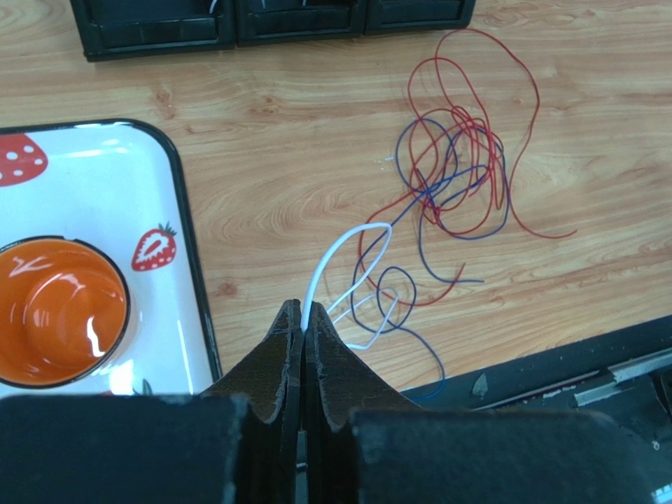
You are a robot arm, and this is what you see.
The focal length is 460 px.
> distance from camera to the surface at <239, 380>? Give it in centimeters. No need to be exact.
8 cm
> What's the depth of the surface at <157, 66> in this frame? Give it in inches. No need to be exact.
15 in
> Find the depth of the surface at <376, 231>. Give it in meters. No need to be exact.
0.42 m
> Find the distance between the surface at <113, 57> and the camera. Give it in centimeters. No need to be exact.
35 cm
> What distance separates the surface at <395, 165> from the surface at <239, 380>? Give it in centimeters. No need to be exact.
38 cm
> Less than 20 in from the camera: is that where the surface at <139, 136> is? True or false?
True
